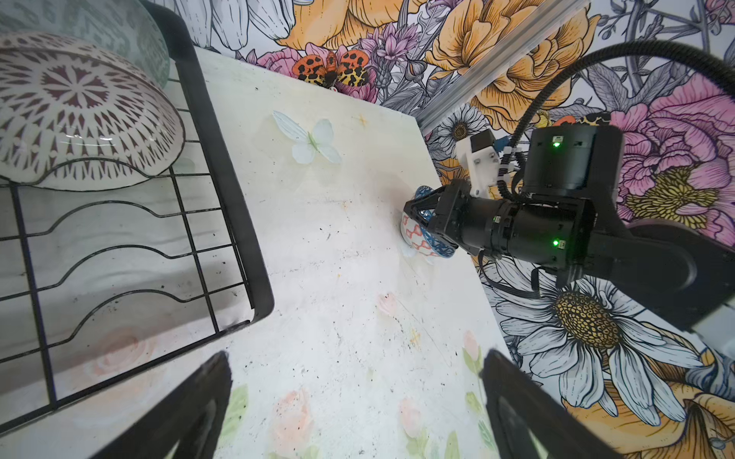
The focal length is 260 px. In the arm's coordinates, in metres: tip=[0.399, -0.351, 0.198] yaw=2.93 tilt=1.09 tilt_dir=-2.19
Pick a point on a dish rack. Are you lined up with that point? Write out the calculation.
Dish rack: at (131, 327)
Where the gripper would land if lowered straight down: (231, 367)
Error right in the picture ~ -0.078 m
Error up in the picture ~ 0.026 m
Picture right, in the arm's axes = (cos(yaw), sin(yaw)) = (cos(2.93), sin(2.93)) = (-0.978, 0.210)
Picture up, in the arm's axes = (-sin(yaw), cos(yaw)) = (-0.210, -0.978)
Move = error right * picture right + error up * picture up = -0.078 * (-0.978, 0.210) + 0.026 * (-0.210, -0.978) = (0.071, -0.042) m
Target = tip + move = (0.399, -0.351) + (0.071, -0.042) = (0.470, -0.393) m
Distance to move = sqrt(0.071**2 + (-0.042)**2) = 0.082 m
Lined up (within 0.02 m)? 0.082 >= 0.02, so no
